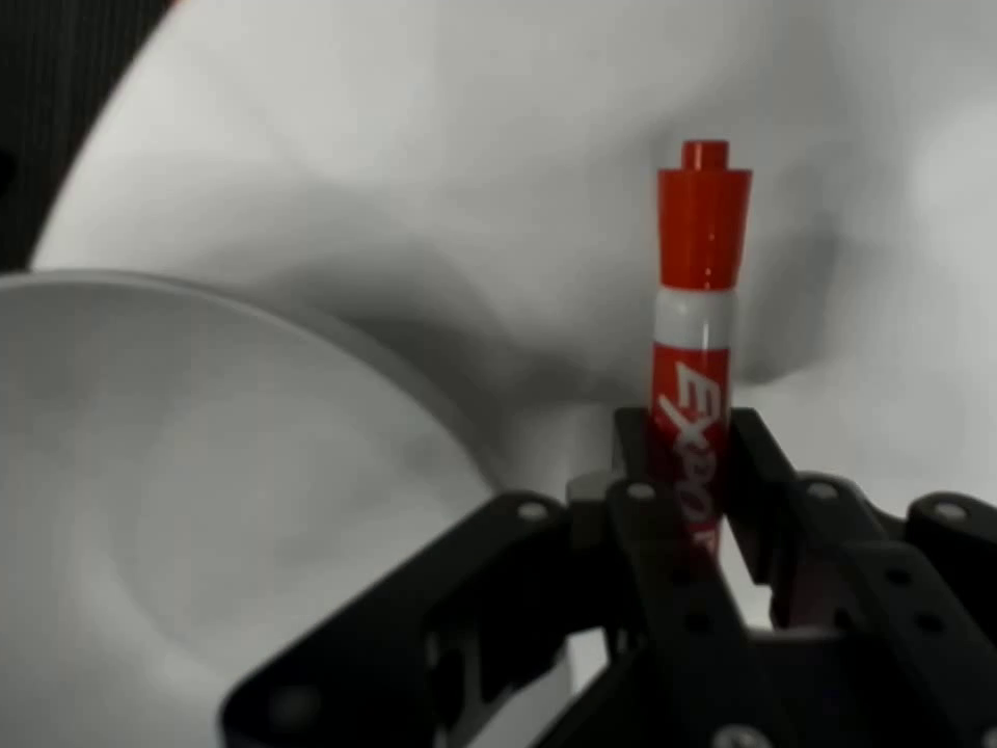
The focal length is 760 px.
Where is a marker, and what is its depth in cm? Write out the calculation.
Pixel: (703, 188)
Opposite edges: (654, 345), (729, 348)
Apparent size = sqrt((729 - 654)**2 + (348 - 345)**2) = 75 px
True size ~ 1.5 cm
Distance from the camera = focal length * true size / apparent size = 760 * 1.5 / 75 = 15.2 cm
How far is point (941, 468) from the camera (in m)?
0.21
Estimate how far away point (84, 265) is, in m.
0.19
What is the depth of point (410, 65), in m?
0.18
